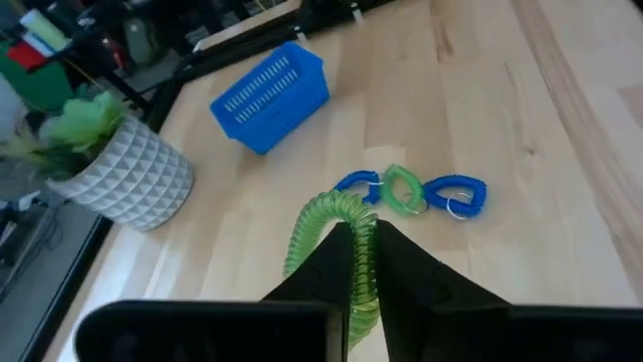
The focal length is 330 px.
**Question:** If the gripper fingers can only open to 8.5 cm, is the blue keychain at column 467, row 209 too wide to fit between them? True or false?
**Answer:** False

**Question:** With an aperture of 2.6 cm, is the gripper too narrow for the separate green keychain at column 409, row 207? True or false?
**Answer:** True

